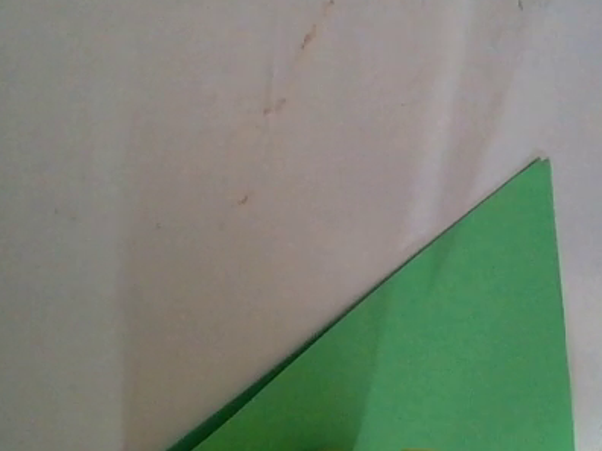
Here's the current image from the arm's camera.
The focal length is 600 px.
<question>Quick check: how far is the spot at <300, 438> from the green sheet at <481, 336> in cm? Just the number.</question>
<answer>4.5</answer>
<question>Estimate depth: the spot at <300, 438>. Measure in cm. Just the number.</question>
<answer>8.6</answer>
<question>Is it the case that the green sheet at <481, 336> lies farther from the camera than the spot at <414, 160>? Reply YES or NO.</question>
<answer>YES</answer>
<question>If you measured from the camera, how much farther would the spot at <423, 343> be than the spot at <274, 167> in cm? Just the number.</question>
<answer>2.5</answer>
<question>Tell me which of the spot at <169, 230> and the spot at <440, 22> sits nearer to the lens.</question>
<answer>spot at <169, 230></answer>
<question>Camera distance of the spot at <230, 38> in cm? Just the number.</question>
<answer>7.0</answer>
